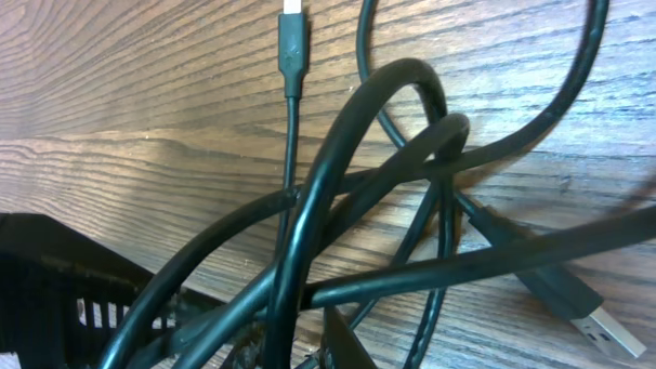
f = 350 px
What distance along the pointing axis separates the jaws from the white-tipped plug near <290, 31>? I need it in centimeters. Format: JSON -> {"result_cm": 9.1}
